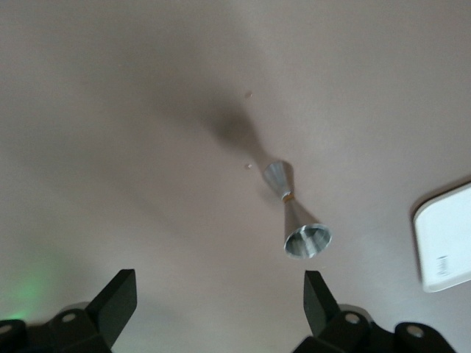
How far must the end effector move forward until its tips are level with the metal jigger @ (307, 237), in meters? 0.124 m.
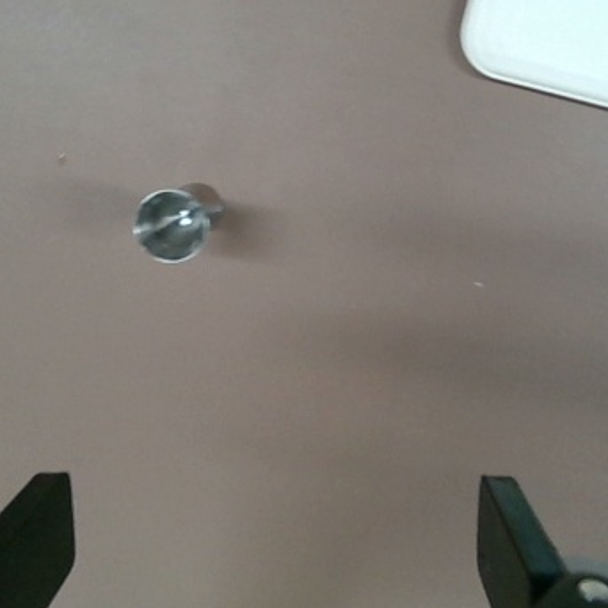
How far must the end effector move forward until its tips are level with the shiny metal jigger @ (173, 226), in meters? 0.301 m.
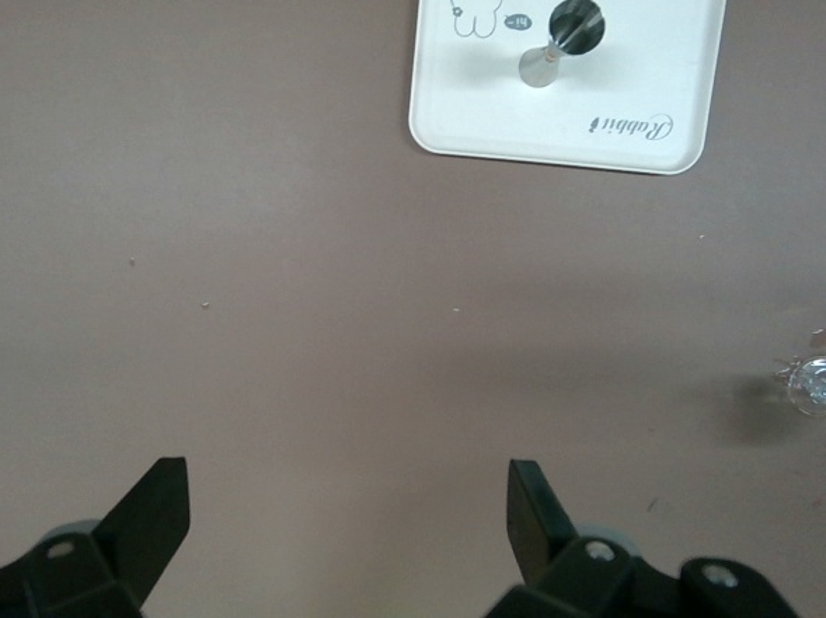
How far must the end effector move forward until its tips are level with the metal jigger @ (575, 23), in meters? 0.303 m.
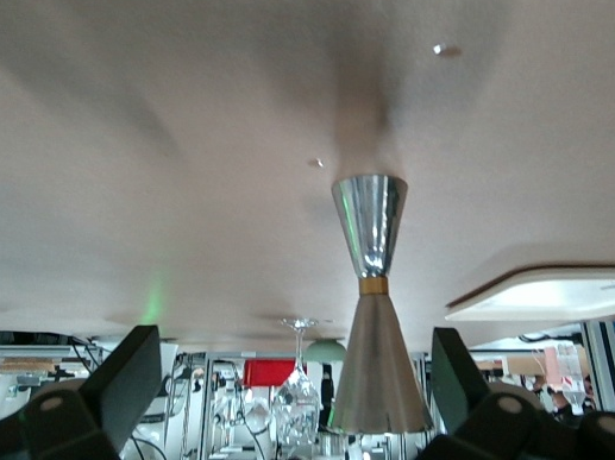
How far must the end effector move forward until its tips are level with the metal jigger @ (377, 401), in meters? 0.019 m.
